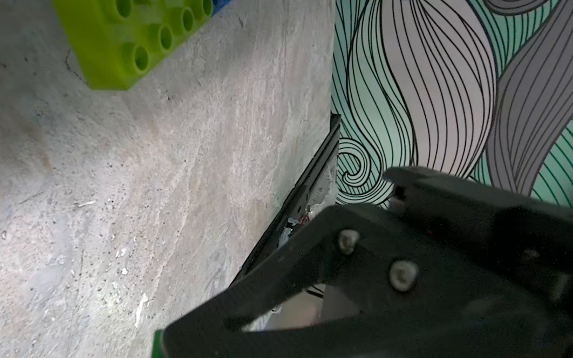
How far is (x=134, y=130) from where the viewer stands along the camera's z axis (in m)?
0.21

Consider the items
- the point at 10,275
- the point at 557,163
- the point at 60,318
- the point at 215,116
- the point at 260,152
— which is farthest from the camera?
the point at 557,163

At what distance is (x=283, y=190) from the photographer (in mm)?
482

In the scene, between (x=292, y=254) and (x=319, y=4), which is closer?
(x=292, y=254)

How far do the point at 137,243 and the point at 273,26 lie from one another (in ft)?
0.82

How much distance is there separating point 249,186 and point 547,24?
0.47m

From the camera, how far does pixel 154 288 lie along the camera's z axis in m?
0.24

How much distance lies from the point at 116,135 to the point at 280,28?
0.818 feet

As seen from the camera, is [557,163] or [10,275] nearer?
[10,275]

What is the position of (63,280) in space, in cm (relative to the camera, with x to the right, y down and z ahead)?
(-11.6, 4.9, 16.6)

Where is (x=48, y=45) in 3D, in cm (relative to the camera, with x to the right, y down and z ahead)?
(-10.5, -5.5, 15.1)

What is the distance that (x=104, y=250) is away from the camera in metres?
0.19

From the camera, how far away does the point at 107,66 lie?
0.12m

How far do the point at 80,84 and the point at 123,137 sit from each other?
3.8 cm

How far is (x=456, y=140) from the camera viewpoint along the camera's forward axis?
68.4 cm

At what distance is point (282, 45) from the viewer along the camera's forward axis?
408 millimetres

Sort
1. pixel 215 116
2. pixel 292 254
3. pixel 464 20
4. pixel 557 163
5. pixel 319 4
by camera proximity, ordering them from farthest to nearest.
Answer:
pixel 557 163, pixel 464 20, pixel 319 4, pixel 215 116, pixel 292 254

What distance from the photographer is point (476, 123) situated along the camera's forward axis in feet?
2.19

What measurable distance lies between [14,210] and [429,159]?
2.218ft

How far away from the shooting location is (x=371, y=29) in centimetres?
64.9

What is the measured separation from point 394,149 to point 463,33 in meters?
0.19

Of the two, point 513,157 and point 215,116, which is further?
point 513,157

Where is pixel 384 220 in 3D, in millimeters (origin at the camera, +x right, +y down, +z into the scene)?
(32, 14, 131)
